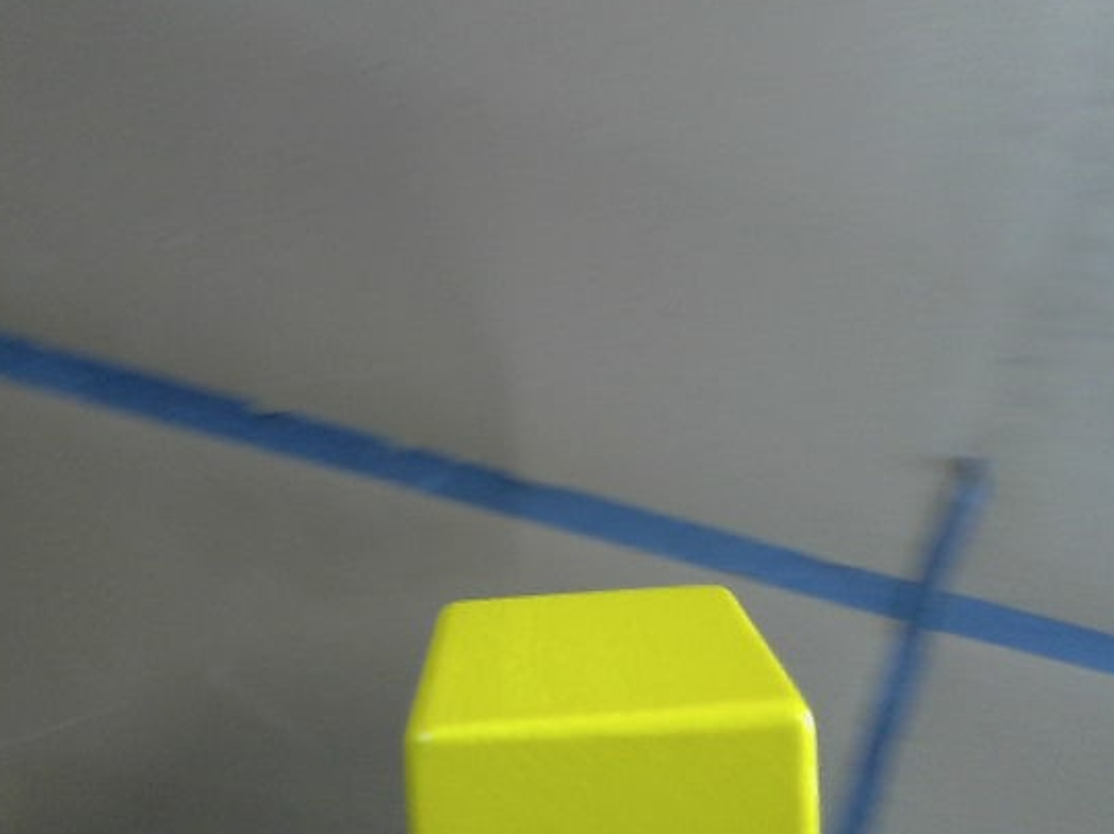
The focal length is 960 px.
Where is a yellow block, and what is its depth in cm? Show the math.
Position in the image: (612, 725)
Endpoints: (408, 725), (812, 725)
Apparent size = 812 - 408 = 404 px
Physical size ≈ 5.2 cm
Distance = focal length · physical size / apparent size = 960 · 5.2 / 404 = 12.4 cm
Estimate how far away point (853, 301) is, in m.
0.234
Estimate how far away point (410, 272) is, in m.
0.220
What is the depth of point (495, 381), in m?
0.224
